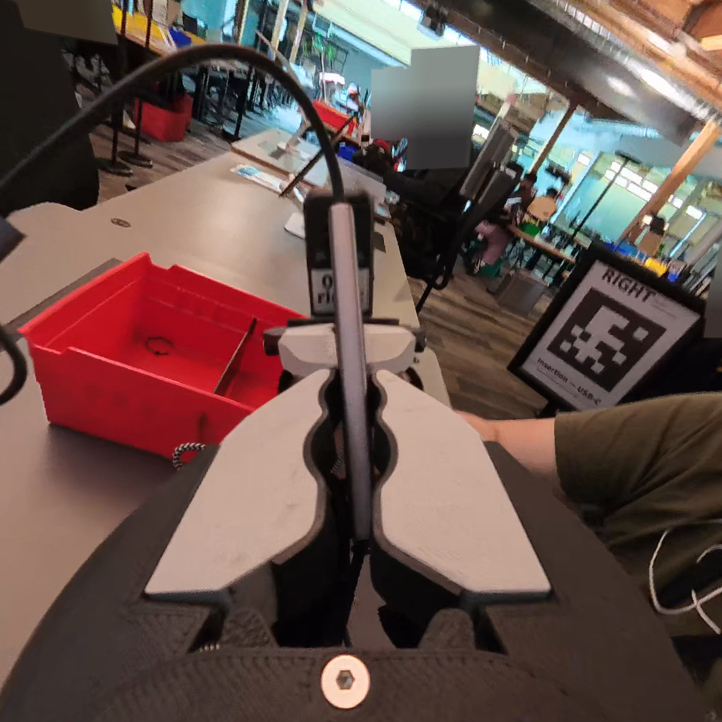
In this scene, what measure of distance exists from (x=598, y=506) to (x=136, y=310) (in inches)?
23.03

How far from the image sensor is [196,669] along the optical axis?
4.7 cm

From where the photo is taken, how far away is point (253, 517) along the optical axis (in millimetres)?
73

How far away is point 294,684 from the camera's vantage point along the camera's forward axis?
4.6 cm

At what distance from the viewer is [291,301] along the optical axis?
2.696ft

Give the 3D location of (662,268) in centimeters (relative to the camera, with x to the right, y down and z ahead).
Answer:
(322.7, -94.2, 448.4)

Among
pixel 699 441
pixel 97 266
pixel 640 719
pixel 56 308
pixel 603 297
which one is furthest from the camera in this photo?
pixel 603 297

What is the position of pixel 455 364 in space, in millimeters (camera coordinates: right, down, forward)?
(624, 47, 2690)

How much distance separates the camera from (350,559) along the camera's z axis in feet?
0.391

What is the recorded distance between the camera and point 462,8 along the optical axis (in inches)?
204.54

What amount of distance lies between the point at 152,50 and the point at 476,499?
14.286 feet

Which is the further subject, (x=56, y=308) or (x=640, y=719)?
(x=56, y=308)

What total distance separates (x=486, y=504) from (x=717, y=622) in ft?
1.267

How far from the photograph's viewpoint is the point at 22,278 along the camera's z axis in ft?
1.711

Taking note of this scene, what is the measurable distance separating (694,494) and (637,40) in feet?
20.817

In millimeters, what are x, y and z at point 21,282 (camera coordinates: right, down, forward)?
(-426, -94, 515)

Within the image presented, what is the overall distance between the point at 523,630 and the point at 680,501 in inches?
16.59

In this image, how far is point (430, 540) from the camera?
0.069 meters

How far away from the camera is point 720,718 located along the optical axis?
265mm

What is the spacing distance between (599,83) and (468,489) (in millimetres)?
6981

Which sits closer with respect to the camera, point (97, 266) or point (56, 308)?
point (56, 308)

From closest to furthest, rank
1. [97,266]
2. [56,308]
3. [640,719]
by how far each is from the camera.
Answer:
1. [640,719]
2. [56,308]
3. [97,266]

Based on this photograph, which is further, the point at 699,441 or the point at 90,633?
the point at 699,441
